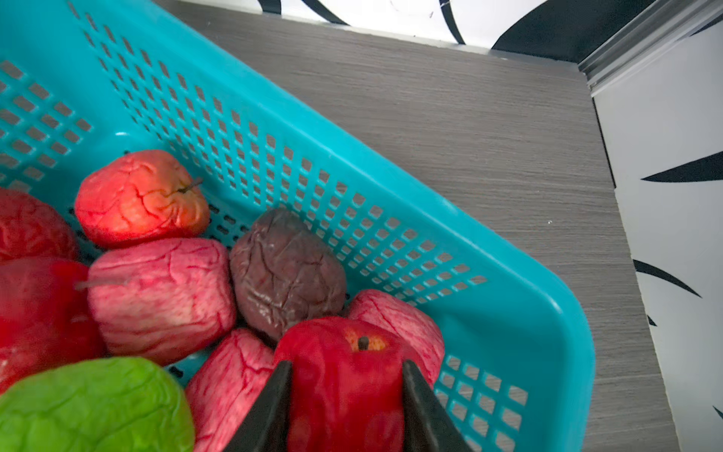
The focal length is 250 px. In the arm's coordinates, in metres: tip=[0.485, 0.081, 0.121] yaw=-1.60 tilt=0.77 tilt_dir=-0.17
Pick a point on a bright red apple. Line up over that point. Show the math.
Bright red apple: pixel (344, 394)
Spot straight below the gripper: (352, 371)
Offset right in the picture ~ -0.006 m
Offset up in the picture ~ 0.000 m
Picture right, in the arm's axes = (cos(yaw), sin(yaw)) = (cos(-1.60), sin(-1.60)) = (-0.029, -1.000)
Picture up, in the arm's axes = (-sin(yaw), cos(yaw)) = (1.000, -0.029)
Move = offset right * picture right + offset up * picture up = -0.006 * (-0.029, -1.000) + 0.000 * (1.000, -0.029) = (0.000, 0.006) m
Target = tip + move = (0.485, 0.081) + (0.000, 0.006) = (0.485, 0.087) m
Length of the move = sqrt(0.000**2 + 0.006**2) = 0.006 m
Lined up before moving (within 0.02 m)? 0.006 < 0.02, so yes
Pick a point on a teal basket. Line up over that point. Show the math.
Teal basket: pixel (391, 176)
Spot straight below the gripper: (352, 371)
Offset right in the picture ~ 0.018 m
Offset up in the picture ~ 0.076 m
Picture right, in the arm's axes = (cos(yaw), sin(yaw)) = (cos(-1.60), sin(-1.60)) = (-0.029, -1.000)
Picture up, in the arm's axes = (-sin(yaw), cos(yaw)) = (1.000, -0.029)
Move = offset right * picture right + offset up * picture up = 0.018 * (-0.029, -1.000) + 0.076 * (1.000, -0.029) = (0.075, -0.020) m
Target = tip + move = (0.485, 0.081) + (0.075, -0.020) = (0.560, 0.061) m
Length of the move = sqrt(0.075**2 + (-0.020)**2) = 0.078 m
Lined up before moving (within 0.02 m)? 0.078 >= 0.02, so no
